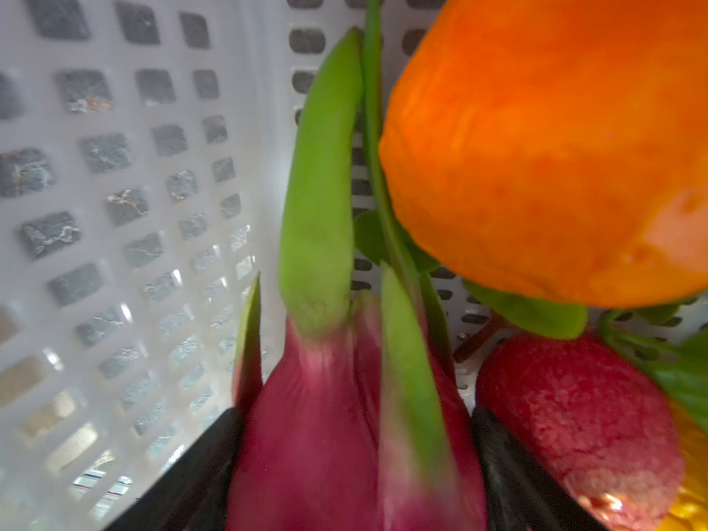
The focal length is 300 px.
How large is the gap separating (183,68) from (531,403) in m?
0.12

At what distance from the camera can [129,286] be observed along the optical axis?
0.224 ft

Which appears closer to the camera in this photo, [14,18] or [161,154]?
[14,18]

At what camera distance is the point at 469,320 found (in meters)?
0.12

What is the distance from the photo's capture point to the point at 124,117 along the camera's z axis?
59mm

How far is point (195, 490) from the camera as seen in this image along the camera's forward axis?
0.222 ft

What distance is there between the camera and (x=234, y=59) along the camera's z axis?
0.08m

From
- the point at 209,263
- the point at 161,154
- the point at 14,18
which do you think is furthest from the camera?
the point at 209,263

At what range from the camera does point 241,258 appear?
0.10m

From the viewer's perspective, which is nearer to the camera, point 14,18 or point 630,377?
point 14,18

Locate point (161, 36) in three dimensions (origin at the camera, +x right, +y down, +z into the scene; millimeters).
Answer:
(-41, -45, 62)

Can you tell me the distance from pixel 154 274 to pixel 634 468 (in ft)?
0.42

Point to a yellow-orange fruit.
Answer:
[570,151]

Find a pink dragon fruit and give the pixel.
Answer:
[316,437]

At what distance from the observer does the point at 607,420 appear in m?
0.08

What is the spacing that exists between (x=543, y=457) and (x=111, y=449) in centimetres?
11.1

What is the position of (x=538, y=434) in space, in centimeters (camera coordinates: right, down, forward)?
(5.2, 4.4, 8.5)

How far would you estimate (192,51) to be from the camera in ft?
0.23
